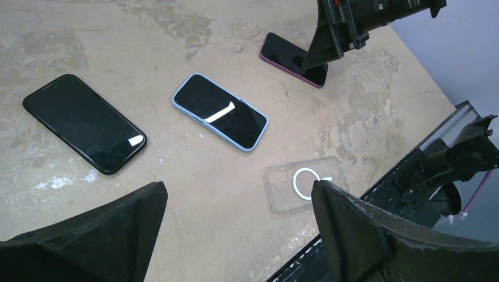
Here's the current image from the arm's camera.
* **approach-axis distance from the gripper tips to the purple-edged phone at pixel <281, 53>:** 392 millimeters
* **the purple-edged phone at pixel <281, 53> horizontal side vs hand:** right
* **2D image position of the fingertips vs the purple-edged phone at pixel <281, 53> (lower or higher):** lower
